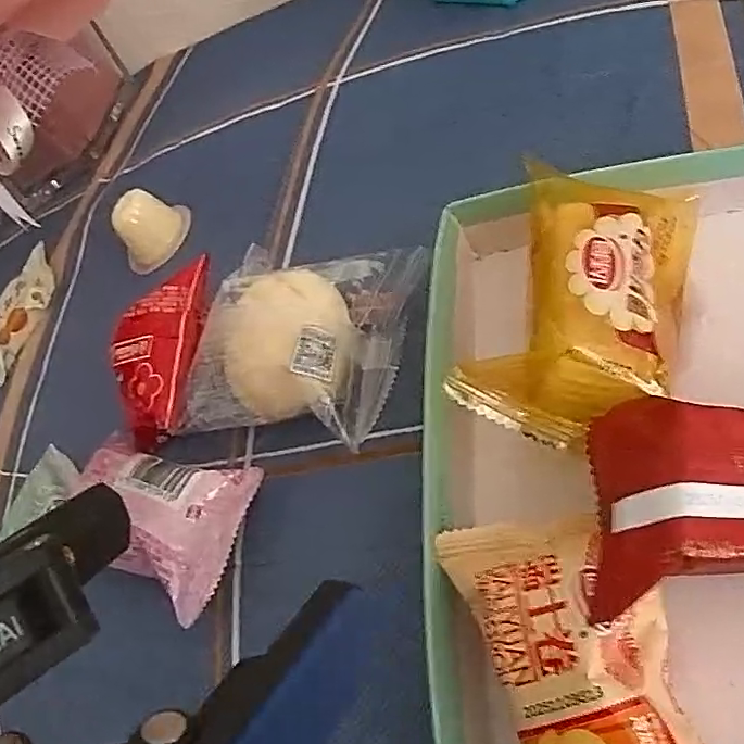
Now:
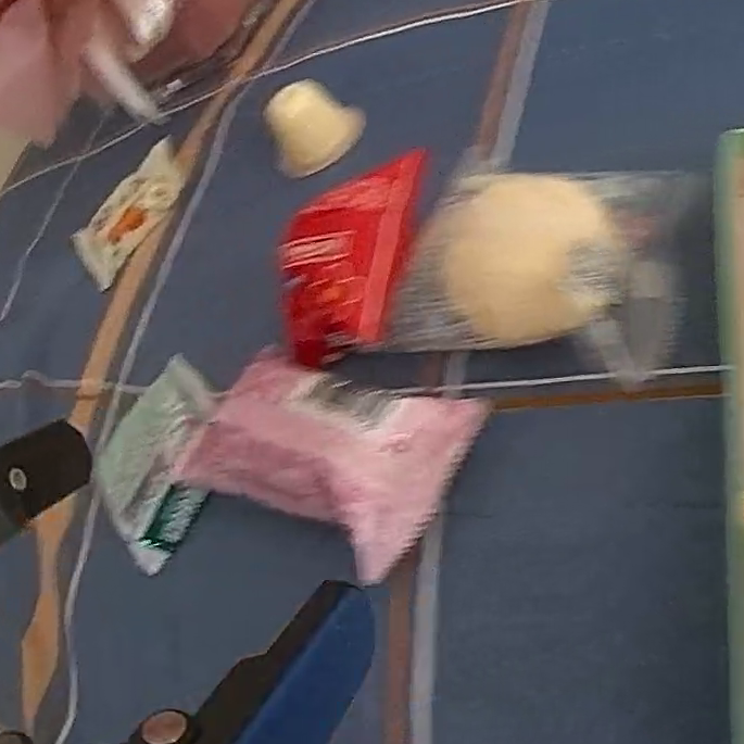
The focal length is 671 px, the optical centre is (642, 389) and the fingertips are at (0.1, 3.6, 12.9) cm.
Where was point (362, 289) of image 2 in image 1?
[161, 383]
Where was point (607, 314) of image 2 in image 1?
[328, 390]
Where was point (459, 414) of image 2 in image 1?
[245, 481]
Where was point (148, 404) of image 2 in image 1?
[29, 489]
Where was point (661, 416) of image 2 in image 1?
[397, 471]
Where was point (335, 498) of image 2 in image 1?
[151, 559]
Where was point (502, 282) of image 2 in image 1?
[257, 369]
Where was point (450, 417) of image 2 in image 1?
[238, 484]
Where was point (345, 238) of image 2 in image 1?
[148, 340]
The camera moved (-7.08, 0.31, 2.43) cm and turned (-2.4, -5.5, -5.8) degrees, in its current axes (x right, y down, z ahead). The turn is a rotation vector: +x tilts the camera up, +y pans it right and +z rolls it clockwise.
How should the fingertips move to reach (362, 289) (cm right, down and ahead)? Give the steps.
In image 1: (161, 383)
Lens distortion: too large to triangulate
Depth ≈ 19.8 cm
Right of the camera ≈ -8.9 cm
Down from the camera ≈ -3.2 cm
Offset = (right, down, depth) − fingertips = (-8.9, -3.2, 19.8) − (0.1, 3.6, 12.9) = (-9.0, -6.8, 6.9) cm
Would closing now pinch that exact spot? no
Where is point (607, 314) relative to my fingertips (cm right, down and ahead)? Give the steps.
In image 1: (328, 390)
Lens distortion: too large to triangulate
Depth ≈ 18.6 cm
Right of the camera = (x − centre x) × depth ÷ focal length = (607 − 642) × 18.6 ÷ 671 = -1.0 cm
Down from the camera = (y − centre y) × depth ÷ focal length = (314 − 389) × 18.6 ÷ 671 = -2.1 cm
Offset = (right, down, depth) − fingertips = (-1.0, -2.1, 18.6) − (0.1, 3.6, 12.9) = (-1.1, -5.7, 5.7) cm
Would closing now pinch that exact spot? no
